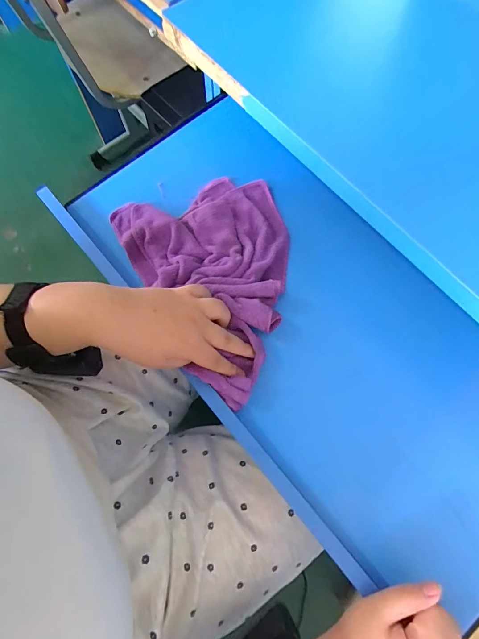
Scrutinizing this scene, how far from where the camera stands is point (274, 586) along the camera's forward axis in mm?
391

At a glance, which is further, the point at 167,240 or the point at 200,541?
the point at 167,240

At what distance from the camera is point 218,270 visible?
15.64 inches

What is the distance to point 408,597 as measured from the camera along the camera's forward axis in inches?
11.10

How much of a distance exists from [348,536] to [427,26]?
705 mm

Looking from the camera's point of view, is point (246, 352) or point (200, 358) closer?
point (200, 358)

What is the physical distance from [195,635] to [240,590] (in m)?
0.063

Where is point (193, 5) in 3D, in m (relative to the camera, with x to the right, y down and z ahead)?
(-0.056, -0.380, 0.422)

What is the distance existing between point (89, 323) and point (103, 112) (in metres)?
1.187

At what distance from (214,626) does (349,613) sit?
15.5 centimetres

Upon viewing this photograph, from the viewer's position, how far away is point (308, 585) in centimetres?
68.6

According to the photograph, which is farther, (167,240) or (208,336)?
(167,240)

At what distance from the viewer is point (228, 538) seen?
36.2 cm

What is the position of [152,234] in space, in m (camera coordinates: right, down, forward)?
(-0.104, -0.102, 0.420)

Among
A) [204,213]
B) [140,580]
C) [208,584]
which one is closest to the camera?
[140,580]

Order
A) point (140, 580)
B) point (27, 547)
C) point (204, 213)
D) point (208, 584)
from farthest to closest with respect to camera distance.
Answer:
point (204, 213)
point (208, 584)
point (140, 580)
point (27, 547)

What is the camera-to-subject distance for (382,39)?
1.822ft

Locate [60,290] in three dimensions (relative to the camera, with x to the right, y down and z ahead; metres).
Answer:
(-0.164, -0.027, 0.320)

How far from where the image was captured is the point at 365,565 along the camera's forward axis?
1.071 feet

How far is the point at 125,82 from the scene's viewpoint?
0.777m

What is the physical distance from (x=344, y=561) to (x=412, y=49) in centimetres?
72.0

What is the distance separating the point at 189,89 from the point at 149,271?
1.403ft

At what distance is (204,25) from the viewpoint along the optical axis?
1.542 ft
